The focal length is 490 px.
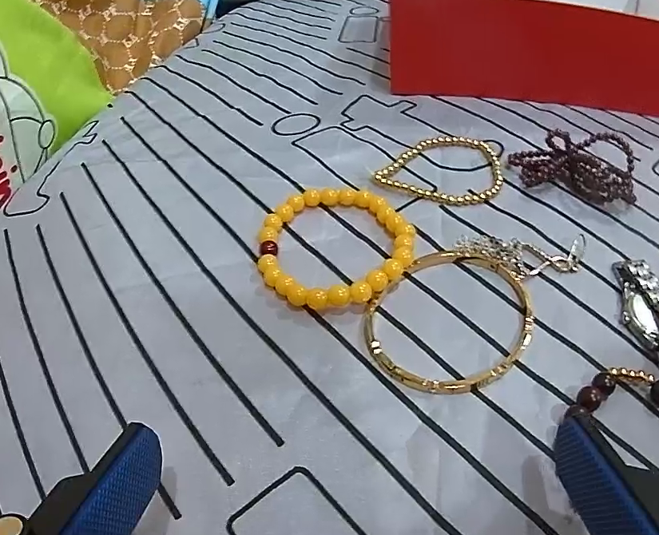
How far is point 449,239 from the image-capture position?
0.624ft

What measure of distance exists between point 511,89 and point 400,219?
13.8cm

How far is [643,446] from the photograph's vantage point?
0.120 meters

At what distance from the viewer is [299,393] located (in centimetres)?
14.8

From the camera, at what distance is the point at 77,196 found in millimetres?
235

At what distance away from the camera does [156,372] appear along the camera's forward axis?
15.6cm

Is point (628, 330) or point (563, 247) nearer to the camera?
point (628, 330)

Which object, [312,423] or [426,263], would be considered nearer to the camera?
[312,423]

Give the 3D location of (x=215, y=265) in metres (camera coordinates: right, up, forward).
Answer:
(-0.045, 0.001, 0.190)

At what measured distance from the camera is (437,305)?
0.168 m

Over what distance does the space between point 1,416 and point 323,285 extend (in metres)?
0.133

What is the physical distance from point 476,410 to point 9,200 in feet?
0.903

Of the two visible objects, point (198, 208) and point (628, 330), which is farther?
point (198, 208)

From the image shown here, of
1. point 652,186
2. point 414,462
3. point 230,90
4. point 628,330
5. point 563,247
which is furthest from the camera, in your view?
point 230,90

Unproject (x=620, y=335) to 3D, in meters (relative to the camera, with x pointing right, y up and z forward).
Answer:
(0.102, -0.024, 0.150)

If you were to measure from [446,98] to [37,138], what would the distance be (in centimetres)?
26.1

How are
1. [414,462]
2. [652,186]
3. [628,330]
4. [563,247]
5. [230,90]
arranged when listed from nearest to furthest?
[414,462]
[628,330]
[563,247]
[652,186]
[230,90]

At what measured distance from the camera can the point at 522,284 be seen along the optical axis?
0.170 metres

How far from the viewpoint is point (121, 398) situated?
0.150 meters

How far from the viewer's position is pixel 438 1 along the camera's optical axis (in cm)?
23.4

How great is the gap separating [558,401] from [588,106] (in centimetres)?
20.6

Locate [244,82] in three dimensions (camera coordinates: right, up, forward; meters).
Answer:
(-0.058, 0.124, 0.311)

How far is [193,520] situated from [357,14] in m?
0.420
